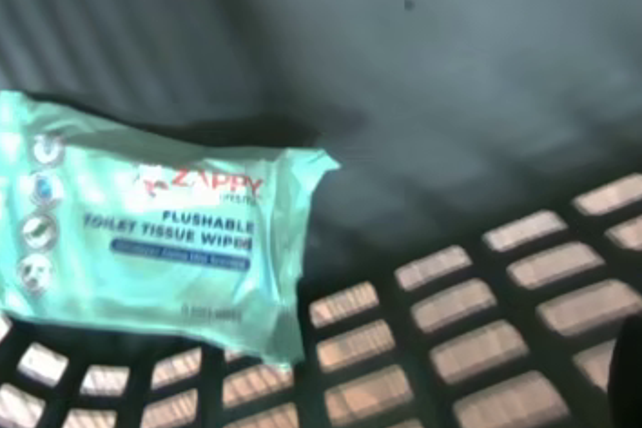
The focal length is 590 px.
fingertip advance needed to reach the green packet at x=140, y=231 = 10 cm
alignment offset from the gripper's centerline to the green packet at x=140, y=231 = Left 5 cm and down 5 cm
